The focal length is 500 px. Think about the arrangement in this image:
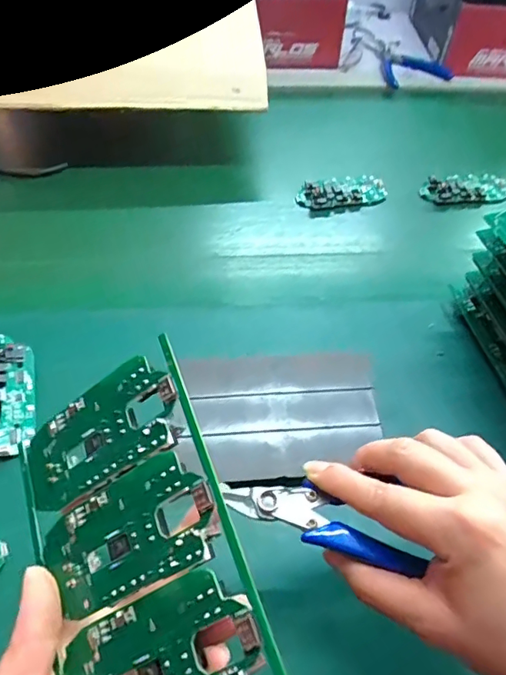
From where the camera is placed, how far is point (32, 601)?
21.4 centimetres

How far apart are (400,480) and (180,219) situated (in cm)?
38.5

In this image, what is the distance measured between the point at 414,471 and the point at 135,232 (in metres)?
0.41

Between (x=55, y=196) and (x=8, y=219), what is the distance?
2.18 inches

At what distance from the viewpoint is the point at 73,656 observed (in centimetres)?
21.4

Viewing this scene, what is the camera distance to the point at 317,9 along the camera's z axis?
2.238ft

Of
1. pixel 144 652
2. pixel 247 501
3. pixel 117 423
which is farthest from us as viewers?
pixel 247 501

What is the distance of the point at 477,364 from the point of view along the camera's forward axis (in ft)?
1.34

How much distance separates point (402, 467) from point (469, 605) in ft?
0.20

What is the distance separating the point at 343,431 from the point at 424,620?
0.15 metres

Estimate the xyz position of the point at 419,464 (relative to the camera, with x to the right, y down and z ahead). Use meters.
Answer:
(0.078, 0.060, 0.236)

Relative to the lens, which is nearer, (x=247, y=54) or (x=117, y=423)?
(x=117, y=423)

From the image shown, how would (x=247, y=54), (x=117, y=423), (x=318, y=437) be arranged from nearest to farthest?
(x=117, y=423) → (x=318, y=437) → (x=247, y=54)

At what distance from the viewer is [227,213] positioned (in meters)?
0.53

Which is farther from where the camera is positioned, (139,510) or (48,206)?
(48,206)

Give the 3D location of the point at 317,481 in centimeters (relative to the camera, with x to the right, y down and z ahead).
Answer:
(3.3, 7.3, 25.5)

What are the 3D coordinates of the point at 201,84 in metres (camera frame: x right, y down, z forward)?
(-0.053, -0.260, 0.520)

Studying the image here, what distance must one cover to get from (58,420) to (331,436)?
0.19 m

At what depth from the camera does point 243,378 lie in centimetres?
38.5

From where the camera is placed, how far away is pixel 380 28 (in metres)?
0.79

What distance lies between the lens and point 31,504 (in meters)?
0.25

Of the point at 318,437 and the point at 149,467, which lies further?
the point at 318,437

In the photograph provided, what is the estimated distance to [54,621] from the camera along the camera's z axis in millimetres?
216
